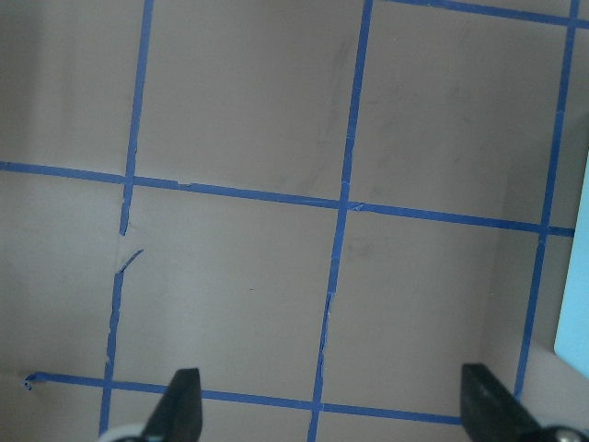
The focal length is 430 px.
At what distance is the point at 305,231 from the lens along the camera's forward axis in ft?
1.615

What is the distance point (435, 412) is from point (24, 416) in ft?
1.592

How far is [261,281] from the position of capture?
1.623 feet

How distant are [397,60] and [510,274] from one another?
28.0 centimetres

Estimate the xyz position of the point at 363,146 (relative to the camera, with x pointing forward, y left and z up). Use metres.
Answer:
(0.488, -0.077, 0.085)

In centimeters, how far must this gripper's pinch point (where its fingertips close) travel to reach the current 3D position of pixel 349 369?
36.5

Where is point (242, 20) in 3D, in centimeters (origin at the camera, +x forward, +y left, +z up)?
(47.7, 6.0, 22.3)

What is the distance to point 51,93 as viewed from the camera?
1.568ft

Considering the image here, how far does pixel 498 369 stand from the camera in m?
0.507

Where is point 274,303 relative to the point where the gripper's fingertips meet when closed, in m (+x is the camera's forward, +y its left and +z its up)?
(0.336, 0.037, -0.038)

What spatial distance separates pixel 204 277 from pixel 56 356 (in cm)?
19.6

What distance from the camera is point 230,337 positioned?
1.634 ft

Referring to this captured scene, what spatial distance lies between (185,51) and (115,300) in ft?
0.965

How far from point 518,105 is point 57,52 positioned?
523 mm

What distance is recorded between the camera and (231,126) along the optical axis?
0.484 m

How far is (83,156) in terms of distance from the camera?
19.00 inches

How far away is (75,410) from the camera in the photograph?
0.499m

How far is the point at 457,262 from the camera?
498mm

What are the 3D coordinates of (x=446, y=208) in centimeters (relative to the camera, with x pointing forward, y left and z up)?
(49.4, -17.3, 1.4)

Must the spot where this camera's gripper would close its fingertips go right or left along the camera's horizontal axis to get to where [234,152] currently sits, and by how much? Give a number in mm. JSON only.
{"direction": "left", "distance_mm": 82}

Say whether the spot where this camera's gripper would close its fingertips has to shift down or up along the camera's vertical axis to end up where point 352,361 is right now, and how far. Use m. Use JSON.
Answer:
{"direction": "down", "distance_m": 0.107}

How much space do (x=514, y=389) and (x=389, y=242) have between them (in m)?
0.233
